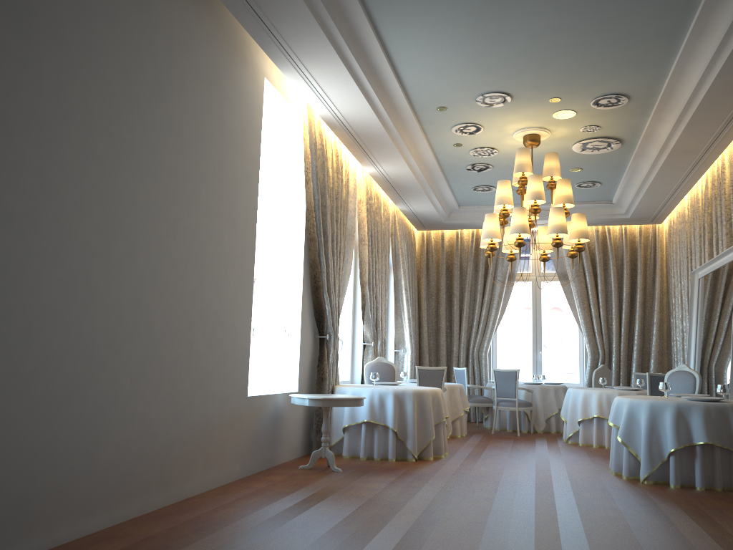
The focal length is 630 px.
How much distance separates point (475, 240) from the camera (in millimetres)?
13816

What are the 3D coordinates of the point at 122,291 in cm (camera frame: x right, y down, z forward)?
(-167, 11, 433)

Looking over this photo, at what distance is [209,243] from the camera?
5488 mm

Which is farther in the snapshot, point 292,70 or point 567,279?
point 567,279

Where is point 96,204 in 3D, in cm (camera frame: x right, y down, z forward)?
(-173, -45, 408)

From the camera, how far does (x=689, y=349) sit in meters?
9.36

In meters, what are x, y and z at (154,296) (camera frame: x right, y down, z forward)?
(-1.57, 0.16, 4.70)

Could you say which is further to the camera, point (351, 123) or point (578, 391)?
point (578, 391)

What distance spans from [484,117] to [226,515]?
5.85 m

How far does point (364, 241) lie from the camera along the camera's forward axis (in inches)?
392

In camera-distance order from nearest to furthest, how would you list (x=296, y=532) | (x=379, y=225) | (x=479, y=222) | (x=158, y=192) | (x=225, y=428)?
1. (x=296, y=532)
2. (x=158, y=192)
3. (x=225, y=428)
4. (x=379, y=225)
5. (x=479, y=222)

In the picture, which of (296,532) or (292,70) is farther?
(292,70)

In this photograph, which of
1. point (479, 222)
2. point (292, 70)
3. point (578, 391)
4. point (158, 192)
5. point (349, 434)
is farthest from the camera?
point (479, 222)

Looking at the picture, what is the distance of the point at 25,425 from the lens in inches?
138

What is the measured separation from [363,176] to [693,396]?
18.7 feet

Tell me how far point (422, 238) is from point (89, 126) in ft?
34.1

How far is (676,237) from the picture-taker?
11.9 metres

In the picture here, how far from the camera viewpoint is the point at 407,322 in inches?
485

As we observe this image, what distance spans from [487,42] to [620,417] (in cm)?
422

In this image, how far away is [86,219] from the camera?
13.1ft

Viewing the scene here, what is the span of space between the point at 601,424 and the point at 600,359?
337 centimetres

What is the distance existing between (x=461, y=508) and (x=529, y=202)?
14.8ft

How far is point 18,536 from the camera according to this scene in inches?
136
